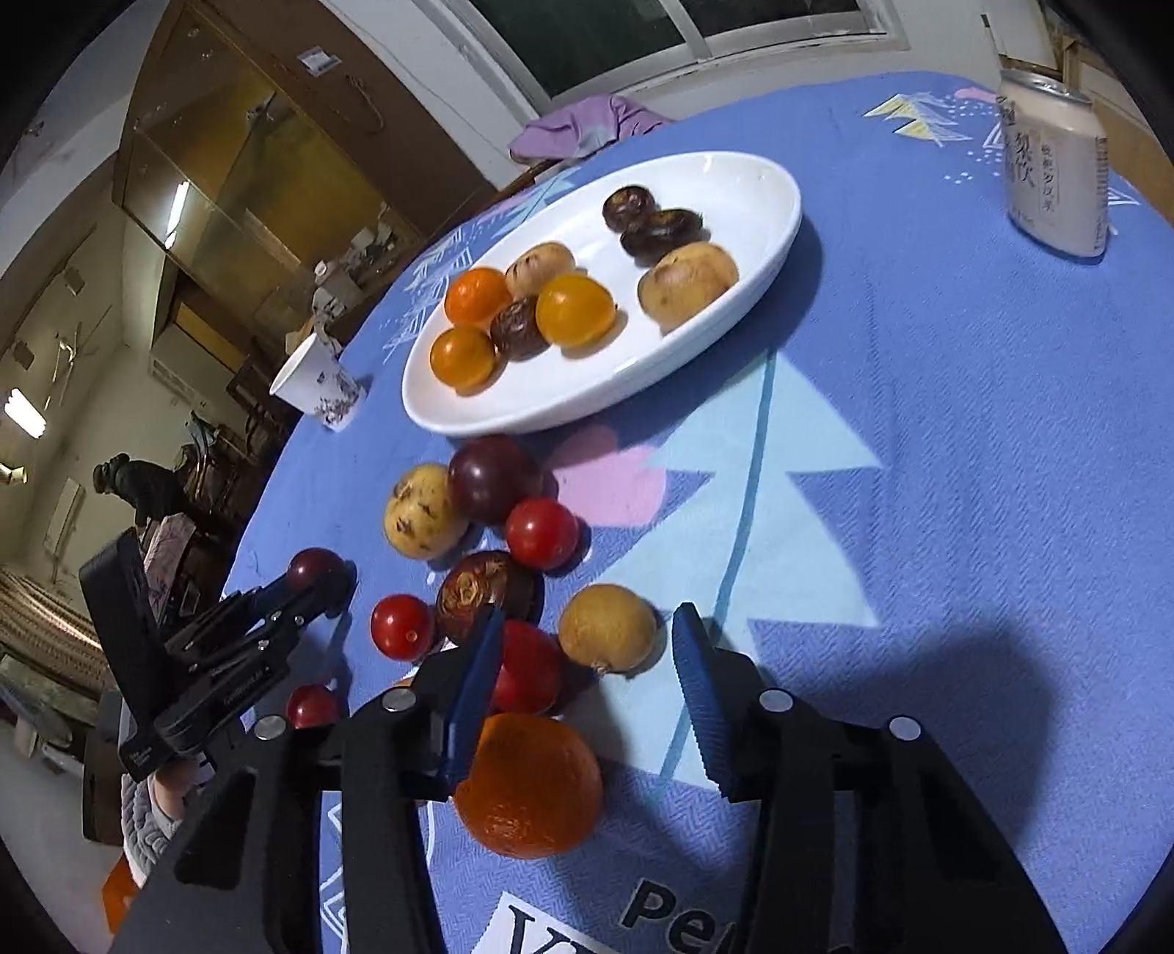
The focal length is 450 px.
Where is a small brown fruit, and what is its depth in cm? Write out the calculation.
Location: (607, 628)
Opposite edges: (565, 607), (651, 650)
Apparent size = √((651 - 565)² + (650 - 607)²) = 96 px
True size ≈ 2.8 cm
Distance from the camera = focal length × true size / apparent size = 450 × 2.8 / 96 = 13.1 cm
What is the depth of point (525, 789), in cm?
9.5
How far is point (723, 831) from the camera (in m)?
0.093
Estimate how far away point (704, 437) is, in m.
0.164
